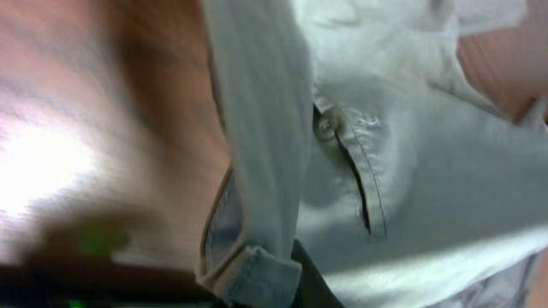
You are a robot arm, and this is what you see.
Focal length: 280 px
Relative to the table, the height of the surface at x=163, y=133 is 0.0 cm.
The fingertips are 16.8 cm off the table.
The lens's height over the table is 23.8 cm.
